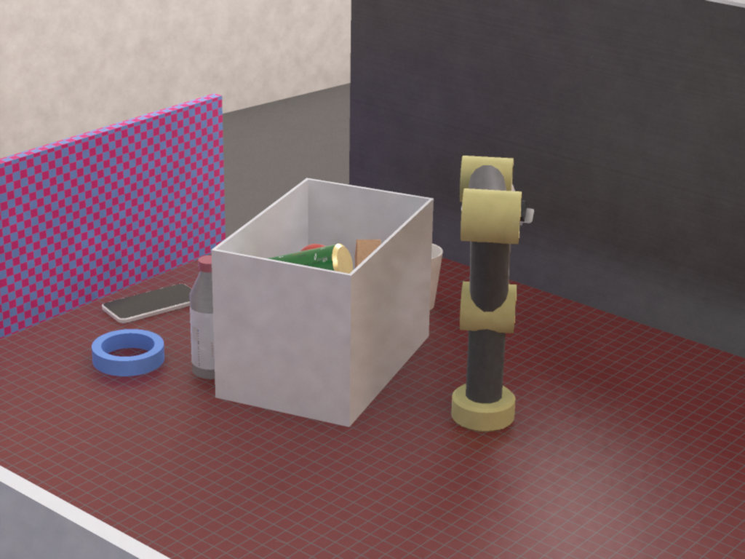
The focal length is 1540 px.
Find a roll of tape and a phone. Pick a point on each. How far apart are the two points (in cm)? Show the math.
Roll of tape: pixel (128, 362), depth ≈ 216.3 cm
Phone: pixel (148, 303), depth ≈ 237.2 cm
Offset in the image plane ≈ 7.9 cm
Depth offset = 237.2 - 216.3 = 20.9 cm
Straight-line distance = √(offset in the image plane² + depth offset²) = √(7.9² + 20.9²) = 22.3 cm
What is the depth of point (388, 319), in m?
2.121
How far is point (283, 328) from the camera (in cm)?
203.2
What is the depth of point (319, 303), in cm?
199.5
